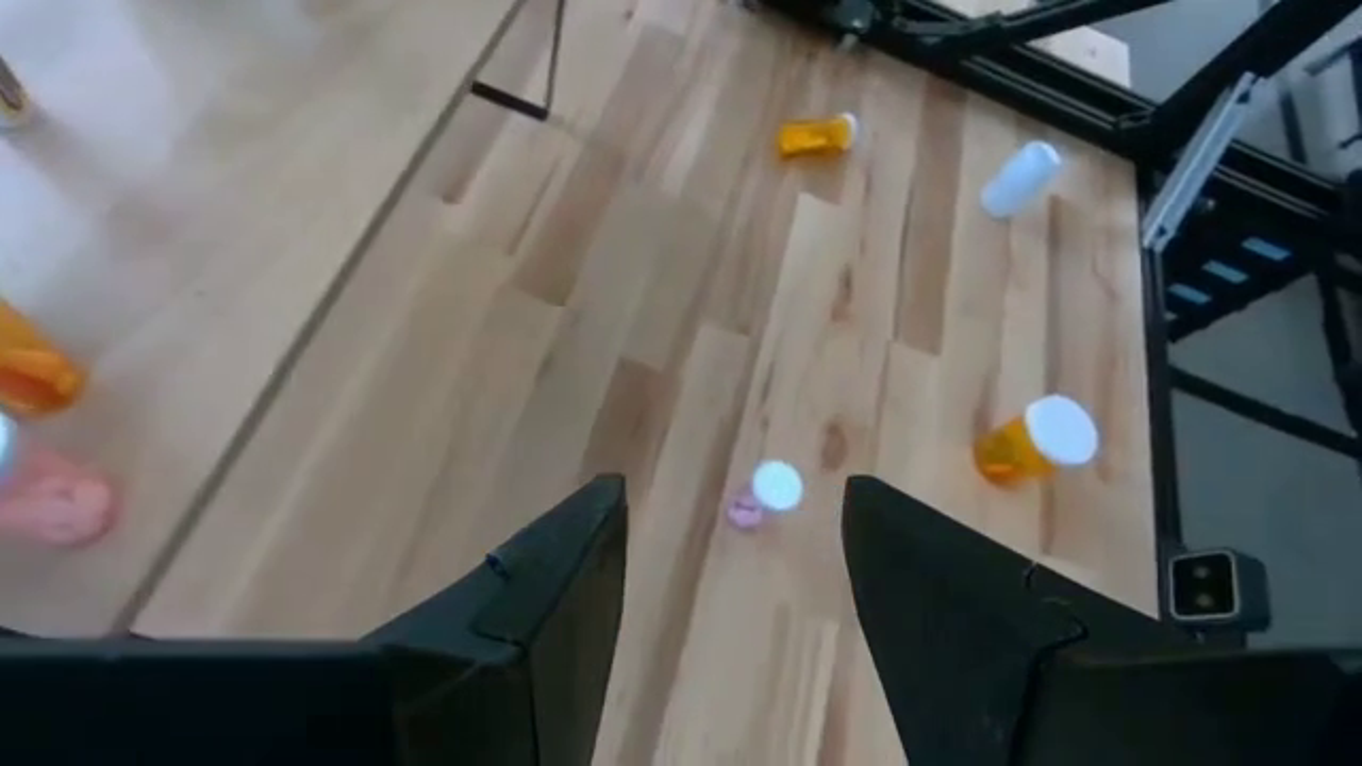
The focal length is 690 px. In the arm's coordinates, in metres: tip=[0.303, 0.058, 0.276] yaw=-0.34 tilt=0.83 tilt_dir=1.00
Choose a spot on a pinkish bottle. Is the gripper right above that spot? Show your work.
Pinkish bottle: at (58, 509)
Where the gripper would land: (574, 661)
Gap right in the picture ≈ -0.172 m
Gap up in the picture ≈ 0.026 m
Picture right, in the arm's axes = (cos(yaw), sin(yaw)) = (cos(-0.34), sin(-0.34)) = (0.943, -0.333)
Picture up, in the arm's axes = (-sin(yaw), cos(yaw)) = (0.333, 0.943)
Move = gap right * picture right + gap up * picture up = -0.172 * (0.943, -0.333) + 0.026 * (0.333, 0.943) = (-0.154, 0.082) m
Target = tip + move = (0.303, 0.058) + (-0.154, 0.082) = (0.149, 0.140) m
Length of the move = sqrt((-0.154)^2 + 0.082^2) = 0.174 m
Lined up (within 0.02 m)? 0.174 >= 0.02, so no
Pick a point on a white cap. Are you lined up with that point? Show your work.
White cap: at (1060, 426)
Where the gripper would land: (574, 661)
Gap right in the picture ≈ 0.284 m
Gap up in the picture ≈ 0.135 m
Picture right, in the arm's axes = (cos(yaw), sin(yaw)) = (cos(-0.34), sin(-0.34)) = (0.943, -0.333)
Picture up, in the arm's axes = (-sin(yaw), cos(yaw)) = (0.333, 0.943)
Move = gap right * picture right + gap up * picture up = 0.284 * (0.943, -0.333) + 0.135 * (0.333, 0.943) = (0.313, 0.033) m
Target = tip + move = (0.303, 0.058) + (0.313, 0.033) = (0.616, 0.091) m
Length of the move = sqrt(0.313^2 + 0.033^2) = 0.315 m
Lined up (within 0.02 m)? 0.315 >= 0.02, so no
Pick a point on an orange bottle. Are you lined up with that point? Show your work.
Orange bottle: at (39, 375)
Where the gripper would land: (574, 661)
Gap right in the picture ≈ -0.184 m
Gap up in the picture ≈ 0.065 m
Picture right, in the arm's axes = (cos(yaw), sin(yaw)) = (cos(-0.34), sin(-0.34)) = (0.943, -0.333)
Picture up, in the arm's axes = (-sin(yaw), cos(yaw)) = (0.333, 0.943)
Move = gap right * picture right + gap up * picture up = -0.184 * (0.943, -0.333) + 0.065 * (0.333, 0.943) = (-0.152, 0.123) m
Target = tip + move = (0.303, 0.058) + (-0.152, 0.123) = (0.151, 0.181) m
Length of the move = sqrt((-0.152)^2 + 0.123^2) = 0.196 m
Lined up (within 0.02 m)? 0.196 >= 0.02, so no
